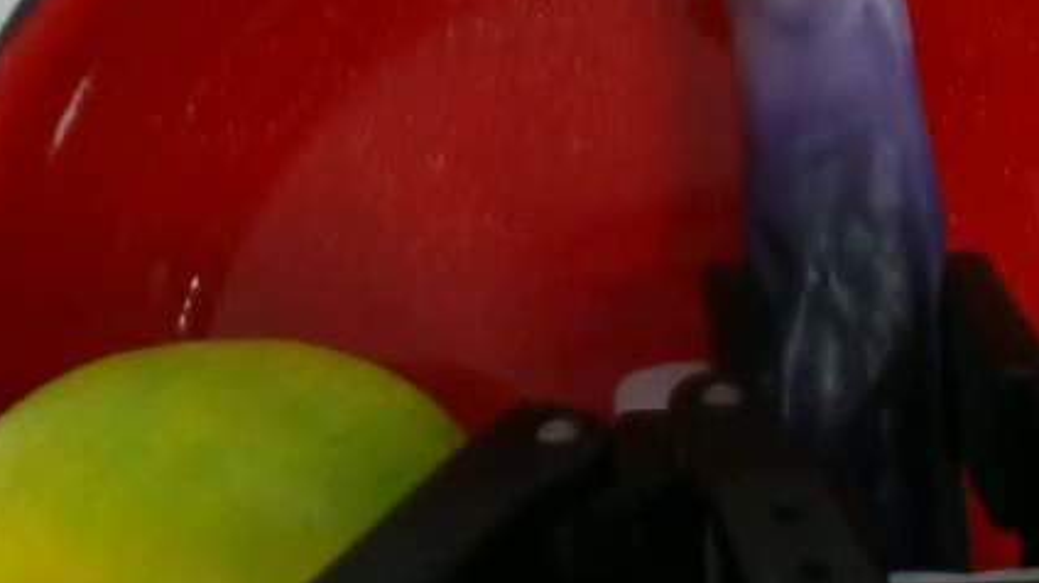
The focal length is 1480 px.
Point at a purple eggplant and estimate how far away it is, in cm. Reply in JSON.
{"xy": [839, 155], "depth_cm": 18.8}
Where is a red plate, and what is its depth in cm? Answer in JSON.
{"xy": [363, 82], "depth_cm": 24.0}
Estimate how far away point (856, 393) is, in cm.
18.1
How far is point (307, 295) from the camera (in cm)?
24.0
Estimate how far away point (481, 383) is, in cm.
23.7
